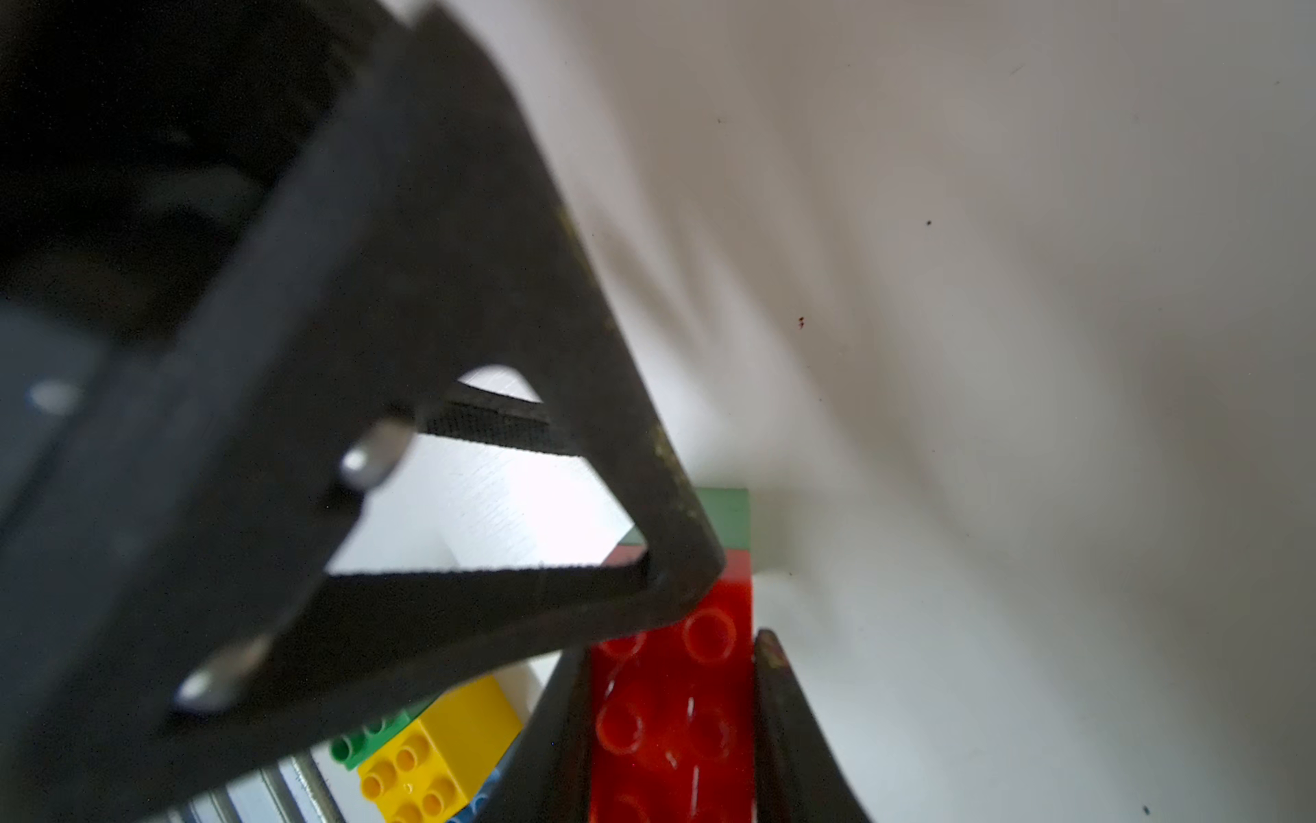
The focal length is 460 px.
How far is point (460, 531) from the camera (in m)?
0.19
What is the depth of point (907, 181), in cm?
16.8
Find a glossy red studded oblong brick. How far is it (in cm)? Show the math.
Position in the image: (674, 678)
Endpoints: (592, 686), (752, 686)
Apparent size = 752 - 592 = 160 px
Actual size ≈ 3.0 cm
Depth = focal length × actual size / apparent size = 460 × 3.0 / 160 = 8.6 cm
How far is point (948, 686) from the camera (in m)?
0.17
